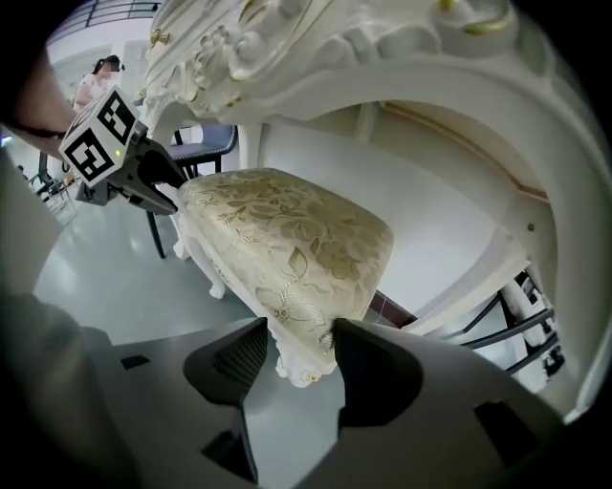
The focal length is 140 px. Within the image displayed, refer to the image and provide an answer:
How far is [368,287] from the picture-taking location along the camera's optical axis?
12.0 centimetres

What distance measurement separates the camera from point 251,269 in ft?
0.352

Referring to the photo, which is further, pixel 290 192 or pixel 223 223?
pixel 290 192

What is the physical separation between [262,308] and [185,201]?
17.8 cm

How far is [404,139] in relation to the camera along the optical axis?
0.924ft

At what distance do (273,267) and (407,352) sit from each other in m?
0.094

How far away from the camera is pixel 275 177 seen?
0.661 ft

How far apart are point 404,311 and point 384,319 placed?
86mm

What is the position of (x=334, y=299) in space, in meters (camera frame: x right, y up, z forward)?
(0.022, -0.037, 0.100)

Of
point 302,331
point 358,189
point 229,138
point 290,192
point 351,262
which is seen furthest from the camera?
point 229,138

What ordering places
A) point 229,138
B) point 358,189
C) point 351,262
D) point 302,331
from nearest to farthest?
point 302,331, point 351,262, point 358,189, point 229,138

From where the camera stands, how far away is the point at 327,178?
1.516 feet

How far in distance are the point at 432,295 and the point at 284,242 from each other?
550 millimetres

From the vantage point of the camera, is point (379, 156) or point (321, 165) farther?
point (321, 165)

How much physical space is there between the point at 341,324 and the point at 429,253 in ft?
1.478

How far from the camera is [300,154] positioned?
47.6 cm

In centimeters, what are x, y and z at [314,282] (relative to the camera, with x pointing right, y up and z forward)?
(0.7, -2.5, 10.4)

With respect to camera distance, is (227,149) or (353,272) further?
(227,149)

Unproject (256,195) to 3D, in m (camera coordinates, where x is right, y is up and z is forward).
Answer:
(-0.053, 0.058, 0.150)

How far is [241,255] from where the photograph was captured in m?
0.110

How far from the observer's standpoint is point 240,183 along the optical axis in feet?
0.606

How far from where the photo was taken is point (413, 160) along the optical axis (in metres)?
0.295

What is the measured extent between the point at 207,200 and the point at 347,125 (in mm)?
433
